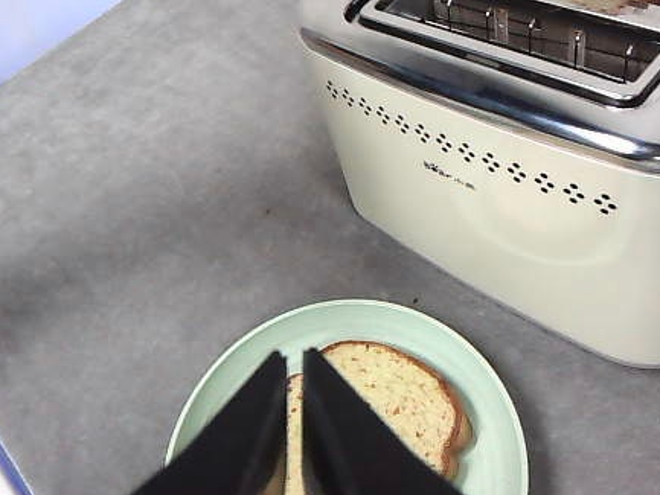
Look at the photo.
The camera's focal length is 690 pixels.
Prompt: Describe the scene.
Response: A cream-coloured toaster with a shiny metal top stands on a grey surface. In front of it is a pale green plate holding sliced bread, with the dark fingers of a gripper reaching over it.

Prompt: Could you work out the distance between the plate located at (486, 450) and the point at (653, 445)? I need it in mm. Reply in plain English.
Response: About 83 mm apart.

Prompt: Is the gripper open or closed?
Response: The gripper looks nearly closed, with only a narrow gap between its fingertips.

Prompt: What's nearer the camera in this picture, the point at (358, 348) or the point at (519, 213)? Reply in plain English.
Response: Looks like the point at (519, 213).

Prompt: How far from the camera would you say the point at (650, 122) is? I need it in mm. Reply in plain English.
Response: I'd say 267 mm.

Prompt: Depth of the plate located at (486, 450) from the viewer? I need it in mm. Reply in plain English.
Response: Its depth is about 387 mm.

